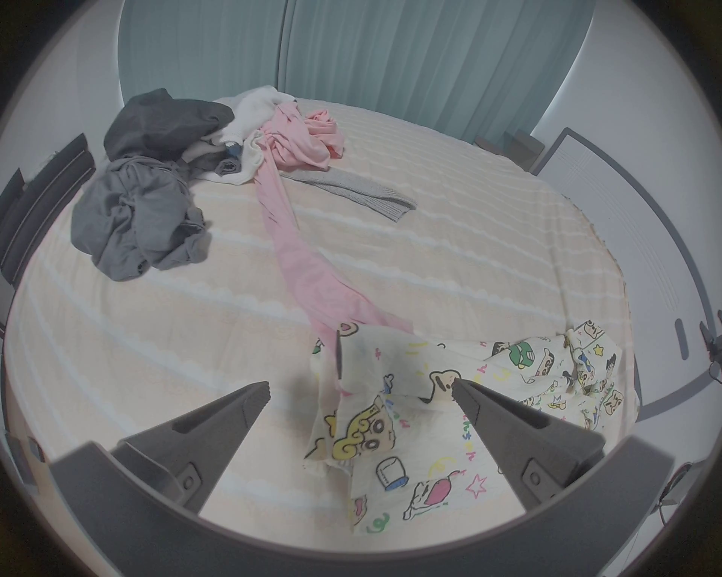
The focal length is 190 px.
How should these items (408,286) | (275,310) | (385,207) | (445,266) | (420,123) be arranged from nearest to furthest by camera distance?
(275,310) < (408,286) < (445,266) < (385,207) < (420,123)

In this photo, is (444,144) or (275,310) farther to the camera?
(444,144)

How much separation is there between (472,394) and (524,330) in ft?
0.850

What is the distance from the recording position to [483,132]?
3.420ft

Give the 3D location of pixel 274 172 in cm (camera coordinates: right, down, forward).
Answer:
(-12.4, -16.7, 24.2)

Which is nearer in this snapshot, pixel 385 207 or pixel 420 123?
pixel 385 207

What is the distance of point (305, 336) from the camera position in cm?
17.3

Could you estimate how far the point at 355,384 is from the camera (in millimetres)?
111

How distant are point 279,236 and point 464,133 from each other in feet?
5.218

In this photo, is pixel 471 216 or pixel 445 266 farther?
pixel 471 216

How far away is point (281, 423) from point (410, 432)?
104 millimetres

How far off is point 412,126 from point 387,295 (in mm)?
971

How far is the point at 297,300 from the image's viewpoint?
186 millimetres

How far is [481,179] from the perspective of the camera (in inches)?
21.08

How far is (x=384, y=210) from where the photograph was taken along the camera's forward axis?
0.293m

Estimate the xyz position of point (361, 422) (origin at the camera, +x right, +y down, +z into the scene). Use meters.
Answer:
(0.001, 0.081, 0.103)

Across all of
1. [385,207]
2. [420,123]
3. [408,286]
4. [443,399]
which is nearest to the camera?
[443,399]

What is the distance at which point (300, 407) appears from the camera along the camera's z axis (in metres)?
0.141

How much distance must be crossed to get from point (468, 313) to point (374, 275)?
130 millimetres

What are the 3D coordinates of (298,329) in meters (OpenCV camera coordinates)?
(-0.058, 0.039, 0.175)

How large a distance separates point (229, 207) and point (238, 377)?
9.11 inches

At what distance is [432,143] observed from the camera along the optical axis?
0.637 meters

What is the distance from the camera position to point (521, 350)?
188 mm
